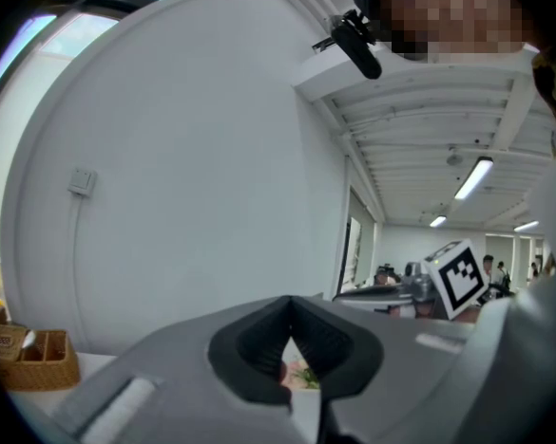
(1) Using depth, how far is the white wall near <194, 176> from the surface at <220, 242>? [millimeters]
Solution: 294 mm
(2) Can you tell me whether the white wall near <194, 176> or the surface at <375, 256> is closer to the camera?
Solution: the white wall near <194, 176>
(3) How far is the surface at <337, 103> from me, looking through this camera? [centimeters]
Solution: 118 cm
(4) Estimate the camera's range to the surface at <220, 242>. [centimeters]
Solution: 60 cm
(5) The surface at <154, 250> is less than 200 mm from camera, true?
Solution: nope
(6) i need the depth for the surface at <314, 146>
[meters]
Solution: 1.12 m
